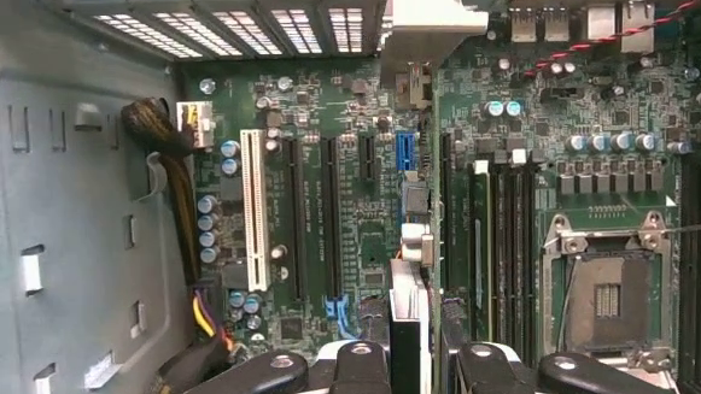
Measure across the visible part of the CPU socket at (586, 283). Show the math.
True span ≈ 7.7 cm
Edge pixels: (540, 285), (668, 282)
Span in the image = √((668 − 540)² + (285 − 282)²) = 128 px
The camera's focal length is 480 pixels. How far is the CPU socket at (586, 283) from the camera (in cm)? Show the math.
Depth = focal length × true span / span in the image = 480 × 7.7 / 128 = 28.9 cm
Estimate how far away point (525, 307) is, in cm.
27.1
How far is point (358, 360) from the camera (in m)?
0.10
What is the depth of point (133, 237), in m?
0.20
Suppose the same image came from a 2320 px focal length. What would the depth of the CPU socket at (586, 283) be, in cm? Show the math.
Depth = focal length × true span / span in the image = 2320 × 7.7 / 128 = 139.6 cm
